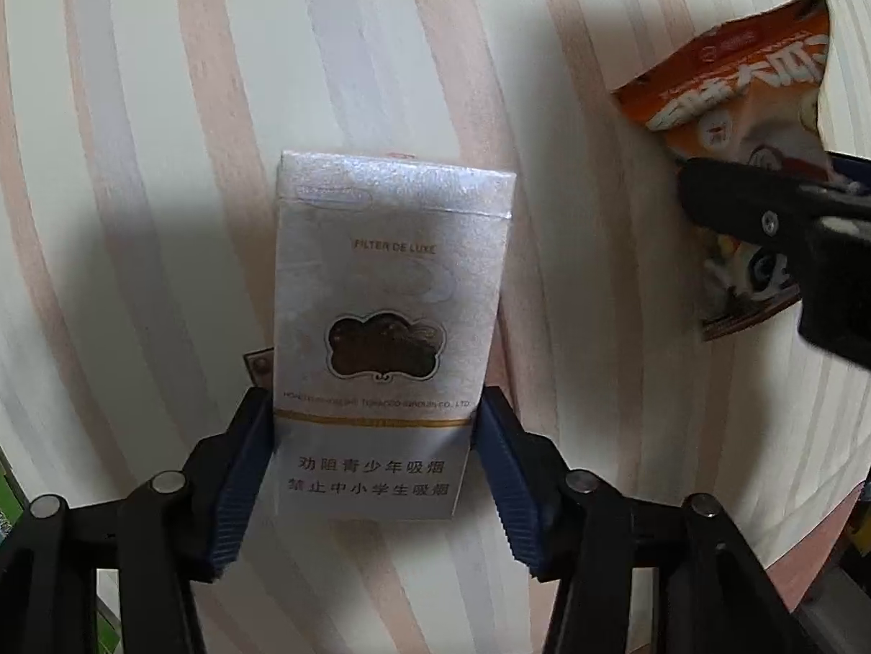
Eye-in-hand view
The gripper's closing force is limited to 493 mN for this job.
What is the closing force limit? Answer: The closing force limit is 493 mN.
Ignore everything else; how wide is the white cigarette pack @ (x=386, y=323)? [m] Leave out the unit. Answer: 0.051
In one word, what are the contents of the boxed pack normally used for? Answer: Smoking
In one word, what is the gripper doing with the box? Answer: Grasping
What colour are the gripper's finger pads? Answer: Dark blue
